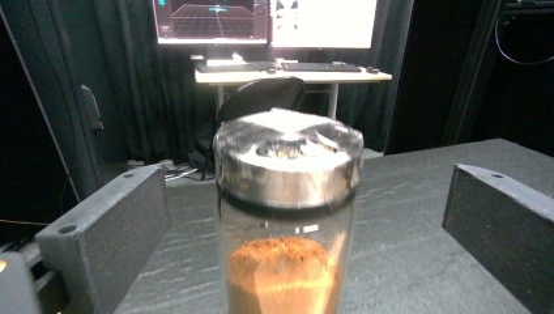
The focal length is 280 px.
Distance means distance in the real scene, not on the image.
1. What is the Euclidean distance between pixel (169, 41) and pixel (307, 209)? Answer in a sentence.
The vector from pixel (169, 41) to pixel (307, 209) has a length of 191 cm.
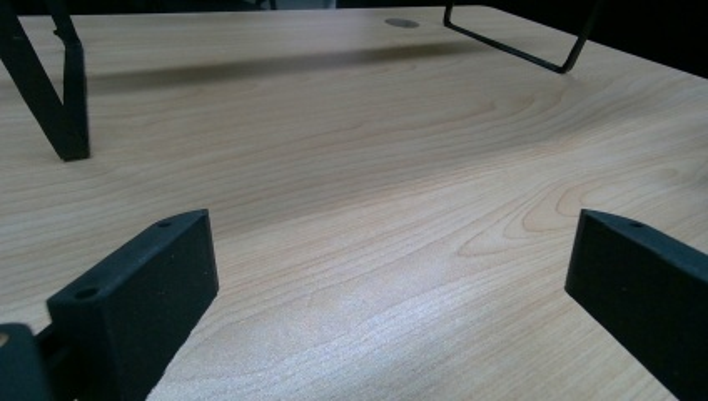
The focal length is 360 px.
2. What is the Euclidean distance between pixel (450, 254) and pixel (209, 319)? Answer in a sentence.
The vector from pixel (450, 254) to pixel (209, 319) has a length of 14 cm.
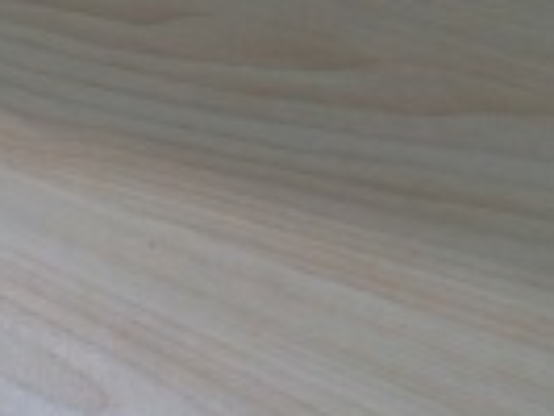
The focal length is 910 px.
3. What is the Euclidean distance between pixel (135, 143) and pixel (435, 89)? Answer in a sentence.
The vector from pixel (135, 143) to pixel (435, 89) has a length of 11 cm.
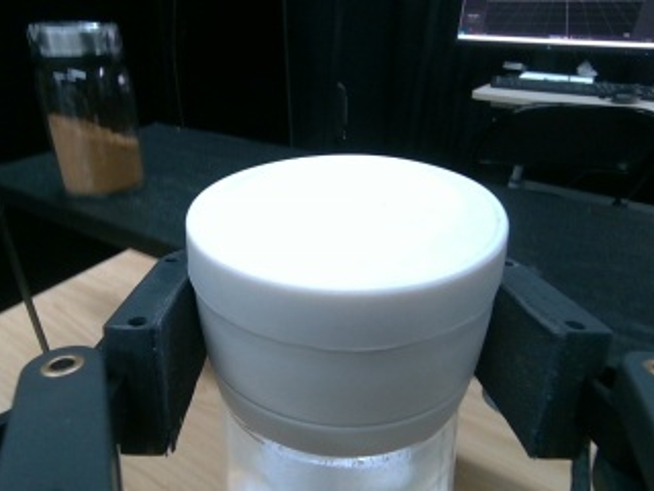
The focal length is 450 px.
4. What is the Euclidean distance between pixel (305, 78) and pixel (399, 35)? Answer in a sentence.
The vector from pixel (305, 78) to pixel (399, 35) has a length of 77 cm.
